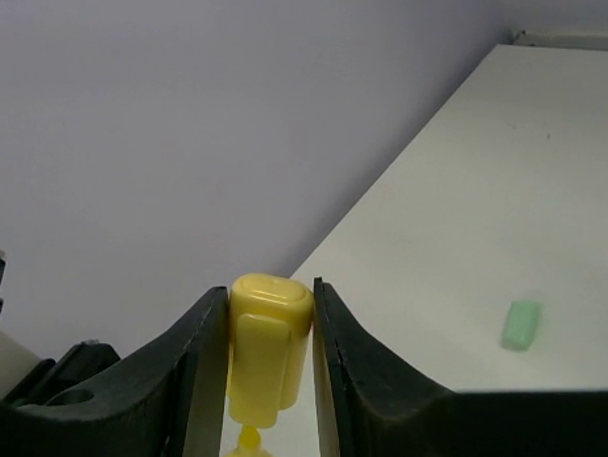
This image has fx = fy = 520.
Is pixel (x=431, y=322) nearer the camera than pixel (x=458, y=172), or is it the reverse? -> Pretty sure it's pixel (x=431, y=322).
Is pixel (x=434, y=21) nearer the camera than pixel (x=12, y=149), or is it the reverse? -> Pretty sure it's pixel (x=12, y=149).
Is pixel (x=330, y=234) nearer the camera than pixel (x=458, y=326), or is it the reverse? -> Pretty sure it's pixel (x=458, y=326).
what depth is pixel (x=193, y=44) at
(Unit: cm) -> It's 56 centimetres away.
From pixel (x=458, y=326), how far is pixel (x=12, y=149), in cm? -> approx 47 centimetres
